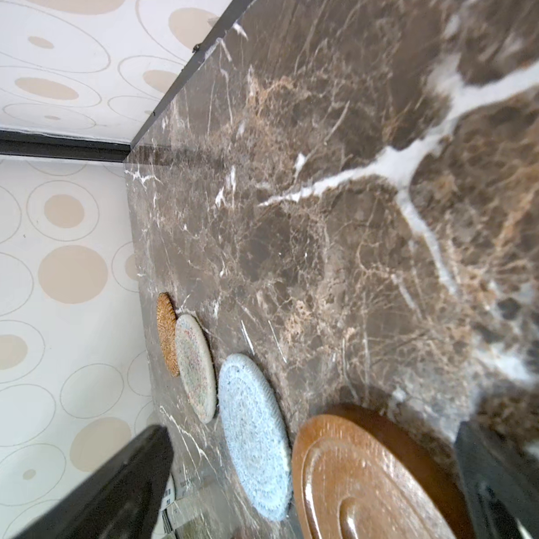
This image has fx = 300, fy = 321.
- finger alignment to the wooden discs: 0.8in right / 1.5in down
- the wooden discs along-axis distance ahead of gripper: 0.4in
